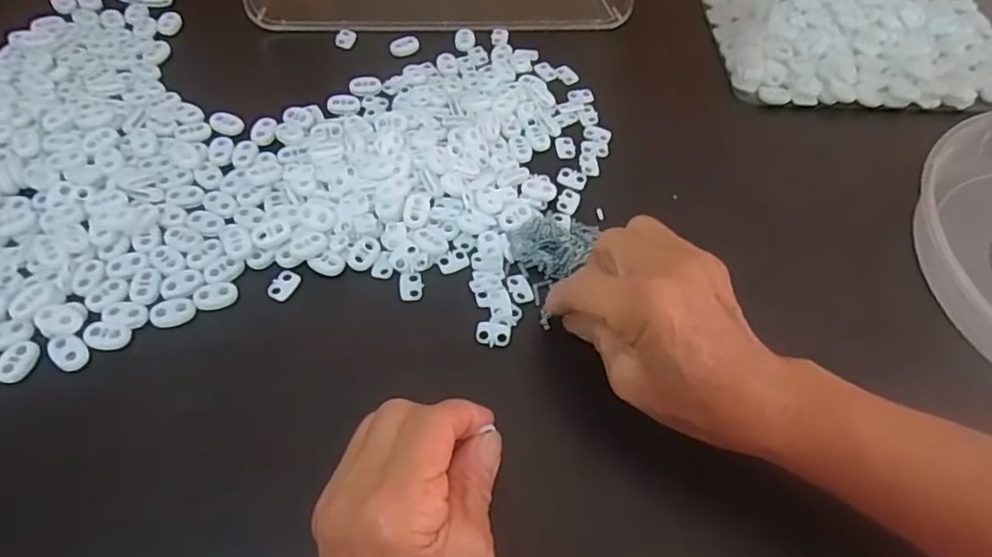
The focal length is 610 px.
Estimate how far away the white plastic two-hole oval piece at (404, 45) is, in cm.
46.1
